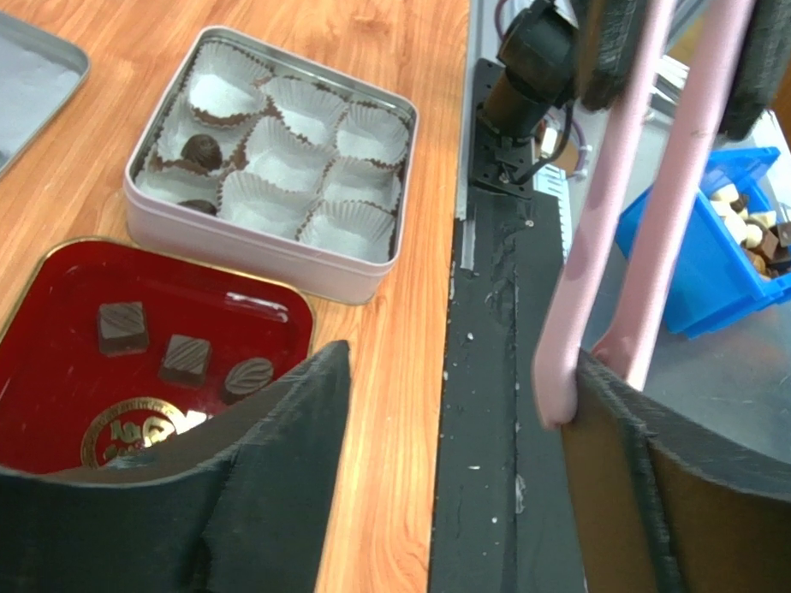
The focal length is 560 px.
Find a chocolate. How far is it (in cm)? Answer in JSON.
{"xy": [122, 320], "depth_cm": 33.2}
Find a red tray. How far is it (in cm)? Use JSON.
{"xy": [68, 406], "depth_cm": 31.3}
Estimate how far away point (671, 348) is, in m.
0.549
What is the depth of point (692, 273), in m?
0.522
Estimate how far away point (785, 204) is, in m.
0.806
